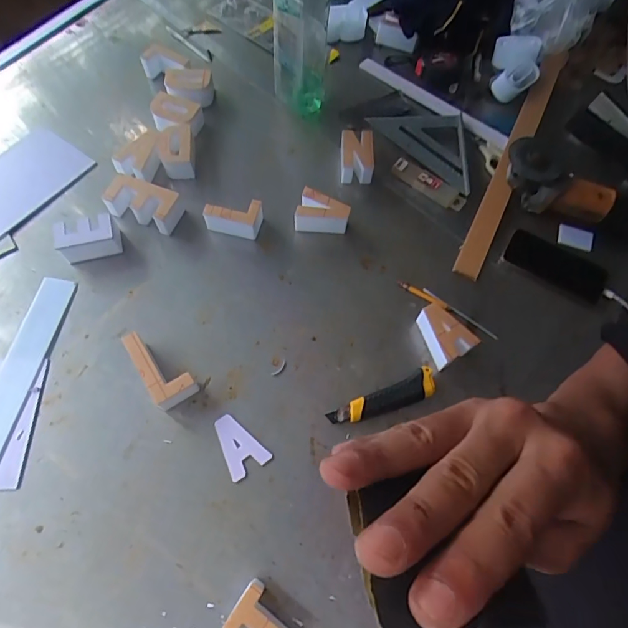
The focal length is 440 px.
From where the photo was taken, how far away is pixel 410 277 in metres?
0.708

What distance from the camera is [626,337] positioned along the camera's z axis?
0.673 m

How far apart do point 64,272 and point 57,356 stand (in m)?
0.147

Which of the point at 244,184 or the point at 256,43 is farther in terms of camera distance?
the point at 256,43

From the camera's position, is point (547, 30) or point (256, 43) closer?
point (547, 30)

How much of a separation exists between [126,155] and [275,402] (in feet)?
1.615

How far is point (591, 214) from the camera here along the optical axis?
72.8 centimetres

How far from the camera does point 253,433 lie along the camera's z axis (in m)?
0.593

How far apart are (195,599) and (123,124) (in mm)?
874

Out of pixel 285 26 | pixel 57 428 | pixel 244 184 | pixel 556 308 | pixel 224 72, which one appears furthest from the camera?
pixel 224 72

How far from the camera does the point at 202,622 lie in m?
0.503

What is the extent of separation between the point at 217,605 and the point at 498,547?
1.590 feet

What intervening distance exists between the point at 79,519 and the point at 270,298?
383mm

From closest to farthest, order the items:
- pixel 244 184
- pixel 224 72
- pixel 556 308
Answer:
pixel 556 308
pixel 244 184
pixel 224 72

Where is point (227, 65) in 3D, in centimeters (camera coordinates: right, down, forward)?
(-19.1, -54.7, 96.6)

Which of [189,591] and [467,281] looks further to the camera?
[467,281]

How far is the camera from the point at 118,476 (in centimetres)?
56.8

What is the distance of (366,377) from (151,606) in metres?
0.383

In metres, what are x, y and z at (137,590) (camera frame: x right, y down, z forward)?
(-0.206, 0.324, 0.512)

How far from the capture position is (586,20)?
0.836m

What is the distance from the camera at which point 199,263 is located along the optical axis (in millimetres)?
708

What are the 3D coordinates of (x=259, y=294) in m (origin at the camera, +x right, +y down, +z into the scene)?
(-0.085, -0.030, 0.684)

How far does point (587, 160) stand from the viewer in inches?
30.55
